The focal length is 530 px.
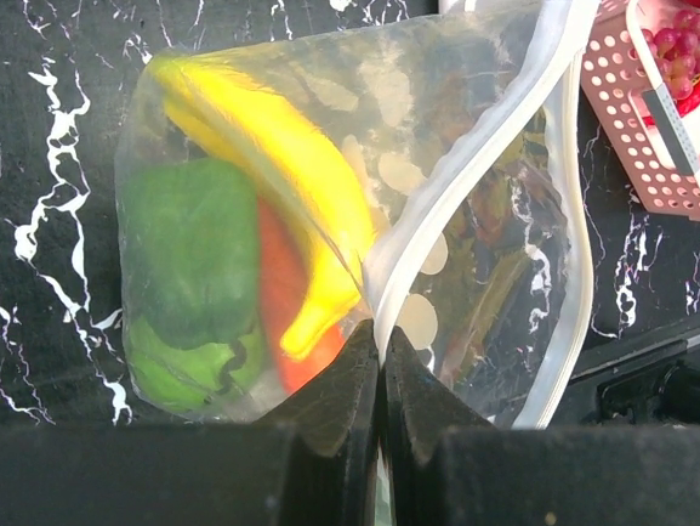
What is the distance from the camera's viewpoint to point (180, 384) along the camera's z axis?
19.7 centimetres

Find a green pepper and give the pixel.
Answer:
[187,243]

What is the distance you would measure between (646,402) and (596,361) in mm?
74

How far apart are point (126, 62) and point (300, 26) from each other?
113mm

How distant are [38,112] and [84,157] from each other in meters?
0.03

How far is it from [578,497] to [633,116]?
18.21 inches

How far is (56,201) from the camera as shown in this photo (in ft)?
1.06

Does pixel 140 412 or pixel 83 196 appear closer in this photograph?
pixel 83 196

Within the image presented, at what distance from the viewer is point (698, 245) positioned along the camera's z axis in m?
0.53

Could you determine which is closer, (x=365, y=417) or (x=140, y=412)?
(x=365, y=417)

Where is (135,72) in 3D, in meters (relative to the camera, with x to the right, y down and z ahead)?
(-0.130, -0.116, 0.330)

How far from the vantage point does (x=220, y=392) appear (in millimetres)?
185

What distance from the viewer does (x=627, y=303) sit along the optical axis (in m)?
0.50

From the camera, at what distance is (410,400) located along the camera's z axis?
0.290 ft

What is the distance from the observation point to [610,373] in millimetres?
497

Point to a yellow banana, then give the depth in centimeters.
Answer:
(272,158), 15.9 centimeters

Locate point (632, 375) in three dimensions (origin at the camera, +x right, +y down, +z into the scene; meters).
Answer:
(0.283, 0.113, 0.500)

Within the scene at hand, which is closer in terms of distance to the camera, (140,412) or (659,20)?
(140,412)

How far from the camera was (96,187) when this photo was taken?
32.9cm
